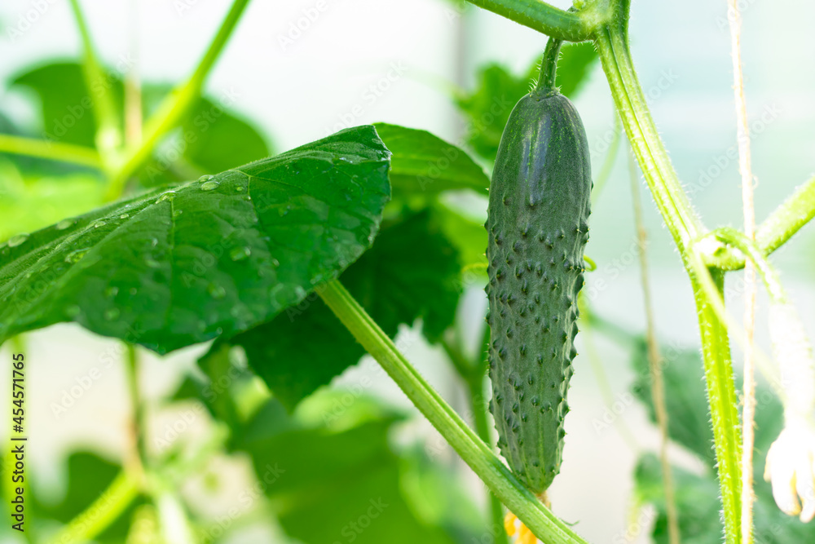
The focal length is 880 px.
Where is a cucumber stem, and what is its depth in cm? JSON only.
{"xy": [549, 65], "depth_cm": 21.8}
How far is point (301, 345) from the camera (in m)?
0.31
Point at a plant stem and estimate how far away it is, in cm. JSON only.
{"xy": [644, 132], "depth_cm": 20.7}
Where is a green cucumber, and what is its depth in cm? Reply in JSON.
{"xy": [535, 273], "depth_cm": 21.0}
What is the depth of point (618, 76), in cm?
21.0
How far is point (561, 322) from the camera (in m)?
0.21
